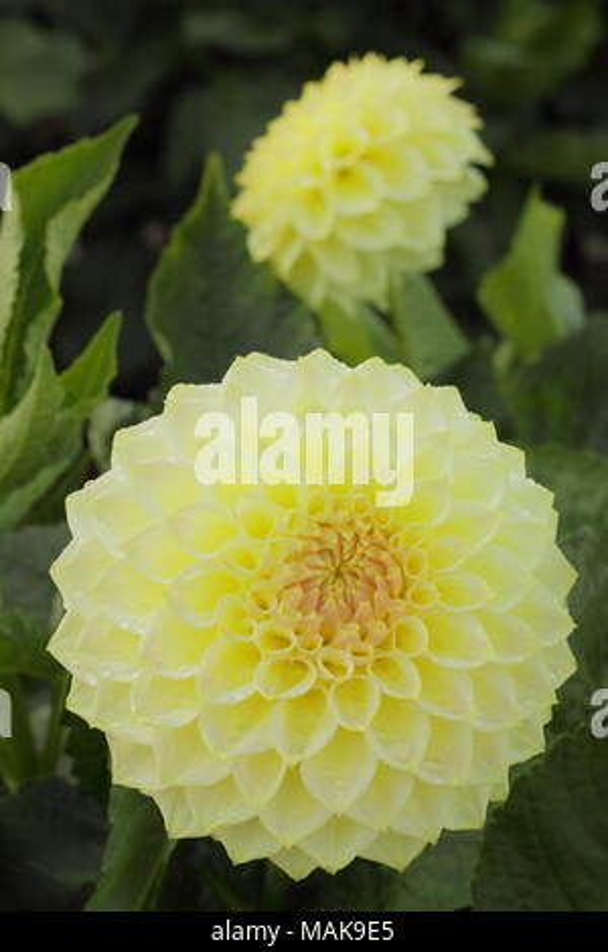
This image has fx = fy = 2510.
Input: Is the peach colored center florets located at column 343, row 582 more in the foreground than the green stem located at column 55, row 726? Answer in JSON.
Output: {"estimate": true}
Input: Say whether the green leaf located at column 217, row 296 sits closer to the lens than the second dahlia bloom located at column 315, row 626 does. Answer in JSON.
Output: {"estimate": false}
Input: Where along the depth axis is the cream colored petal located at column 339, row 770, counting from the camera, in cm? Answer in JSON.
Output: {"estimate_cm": 47.5}
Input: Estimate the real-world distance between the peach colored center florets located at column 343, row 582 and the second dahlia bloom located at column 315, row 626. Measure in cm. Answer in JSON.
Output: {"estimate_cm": 1.0}
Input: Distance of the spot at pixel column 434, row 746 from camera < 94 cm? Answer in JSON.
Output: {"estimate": true}
